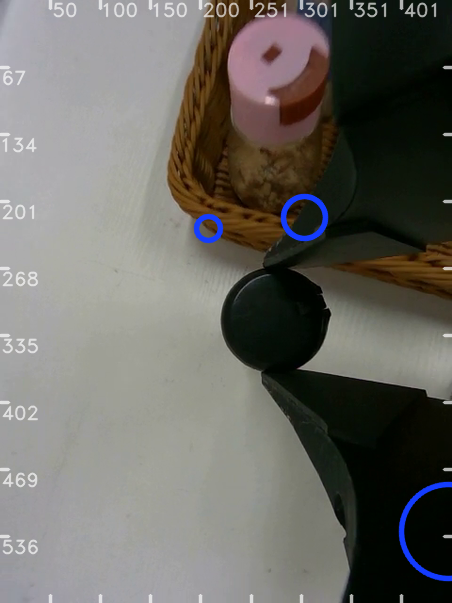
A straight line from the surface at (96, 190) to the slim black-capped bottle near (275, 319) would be 22.7 centimeters long.
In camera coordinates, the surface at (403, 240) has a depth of 8.7 centimeters.
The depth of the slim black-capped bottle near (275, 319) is 13.9 centimeters.
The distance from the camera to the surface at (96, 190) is 29.8 centimeters.
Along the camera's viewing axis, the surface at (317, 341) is 13.8 centimeters out.
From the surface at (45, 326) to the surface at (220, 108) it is 21.0 centimeters.
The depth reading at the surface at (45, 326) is 28.8 centimeters.
